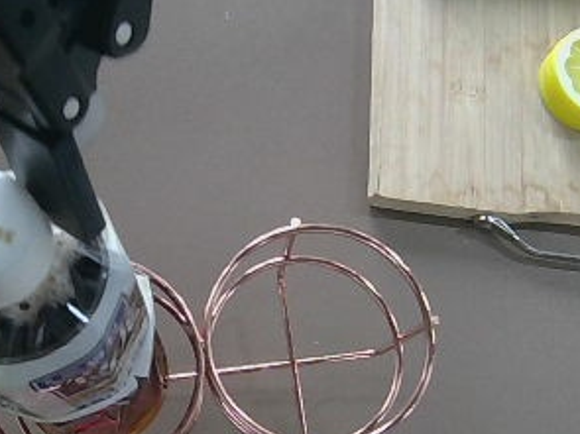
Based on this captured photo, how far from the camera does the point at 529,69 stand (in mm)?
577

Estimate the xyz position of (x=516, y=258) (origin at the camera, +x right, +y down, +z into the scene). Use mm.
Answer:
(127, 24, 543)

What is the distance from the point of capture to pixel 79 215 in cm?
24.1

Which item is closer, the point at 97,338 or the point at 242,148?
the point at 97,338

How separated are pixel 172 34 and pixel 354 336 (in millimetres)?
206

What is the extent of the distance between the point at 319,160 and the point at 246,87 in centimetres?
6.0

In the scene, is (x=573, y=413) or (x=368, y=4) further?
(x=368, y=4)

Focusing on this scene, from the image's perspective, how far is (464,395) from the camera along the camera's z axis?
1.661 feet

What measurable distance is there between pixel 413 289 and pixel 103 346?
28.0 cm

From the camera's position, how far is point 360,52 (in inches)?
22.31

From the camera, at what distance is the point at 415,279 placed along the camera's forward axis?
521mm

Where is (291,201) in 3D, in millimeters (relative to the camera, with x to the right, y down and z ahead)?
(1, -9, 522)

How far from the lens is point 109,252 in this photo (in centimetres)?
26.3

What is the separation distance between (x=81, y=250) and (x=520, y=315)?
333 mm

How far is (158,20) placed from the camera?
1.780 ft

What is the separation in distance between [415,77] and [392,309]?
0.141 m

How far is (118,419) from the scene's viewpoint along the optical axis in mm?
320

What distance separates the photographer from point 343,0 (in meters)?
0.576

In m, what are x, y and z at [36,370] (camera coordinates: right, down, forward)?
(-0.073, 0.044, 0.255)

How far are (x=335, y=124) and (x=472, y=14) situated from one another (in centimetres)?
11.4

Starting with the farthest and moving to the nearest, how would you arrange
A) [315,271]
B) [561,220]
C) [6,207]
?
[561,220], [315,271], [6,207]

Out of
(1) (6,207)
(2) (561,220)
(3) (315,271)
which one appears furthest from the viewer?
(2) (561,220)
